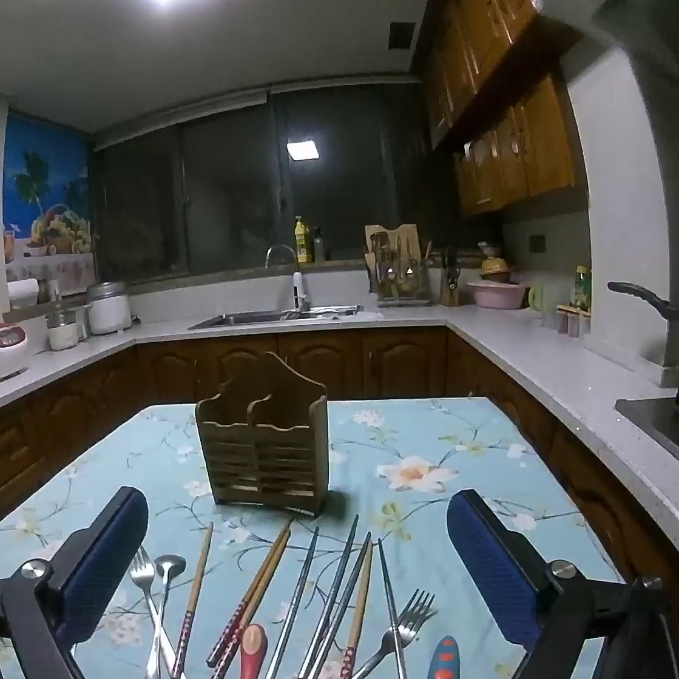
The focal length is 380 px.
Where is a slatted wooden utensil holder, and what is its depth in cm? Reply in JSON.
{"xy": [264, 426], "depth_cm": 41.4}
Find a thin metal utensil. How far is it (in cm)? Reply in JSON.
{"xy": [305, 568], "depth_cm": 34.6}
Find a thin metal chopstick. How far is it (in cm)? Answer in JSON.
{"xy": [342, 563], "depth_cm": 34.8}
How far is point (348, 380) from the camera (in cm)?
158.4
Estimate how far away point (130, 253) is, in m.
2.285
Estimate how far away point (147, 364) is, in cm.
171.1
